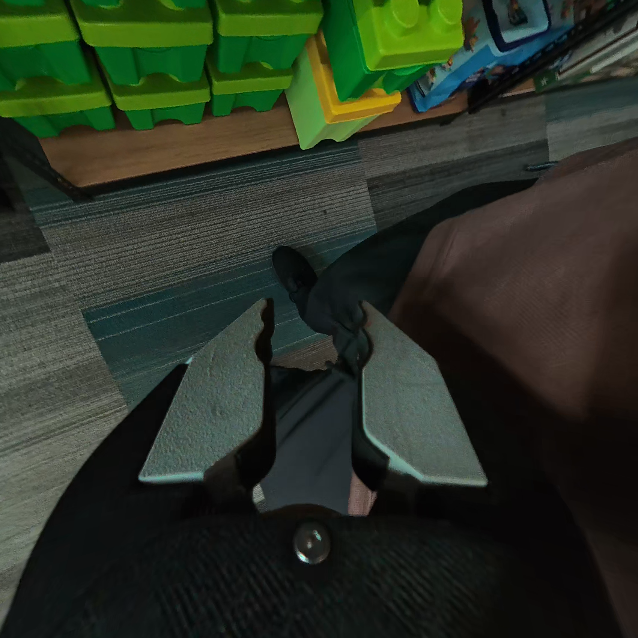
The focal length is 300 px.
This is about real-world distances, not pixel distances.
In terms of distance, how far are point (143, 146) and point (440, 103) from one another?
87.2 centimetres

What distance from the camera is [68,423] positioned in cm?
78.5

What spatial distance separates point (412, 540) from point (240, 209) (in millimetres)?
952

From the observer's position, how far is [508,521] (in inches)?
2.16

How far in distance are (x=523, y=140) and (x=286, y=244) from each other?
111.2 centimetres

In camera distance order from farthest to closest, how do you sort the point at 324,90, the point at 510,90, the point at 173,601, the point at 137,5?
the point at 510,90, the point at 324,90, the point at 137,5, the point at 173,601

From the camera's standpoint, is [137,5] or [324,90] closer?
[137,5]

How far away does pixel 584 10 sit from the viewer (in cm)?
95.9

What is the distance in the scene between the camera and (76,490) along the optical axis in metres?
0.059

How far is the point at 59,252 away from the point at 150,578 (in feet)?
3.146

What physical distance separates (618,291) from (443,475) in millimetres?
85

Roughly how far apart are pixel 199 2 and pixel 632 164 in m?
0.570

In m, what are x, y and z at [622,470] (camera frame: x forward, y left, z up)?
(0.084, -0.086, -0.043)

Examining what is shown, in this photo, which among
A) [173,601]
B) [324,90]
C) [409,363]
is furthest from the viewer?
[324,90]

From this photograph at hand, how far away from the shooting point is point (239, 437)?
6.9cm

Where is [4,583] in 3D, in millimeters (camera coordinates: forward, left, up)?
(762, 833, -705)

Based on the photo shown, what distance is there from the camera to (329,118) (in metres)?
0.655

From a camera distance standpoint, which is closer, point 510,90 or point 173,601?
point 173,601

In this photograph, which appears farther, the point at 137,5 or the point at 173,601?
the point at 137,5

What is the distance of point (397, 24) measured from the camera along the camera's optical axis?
1.521 feet

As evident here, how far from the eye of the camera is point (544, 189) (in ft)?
0.460

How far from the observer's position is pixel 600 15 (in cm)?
78.0

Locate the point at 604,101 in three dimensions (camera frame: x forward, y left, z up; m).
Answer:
(1.440, -1.305, 0.987)
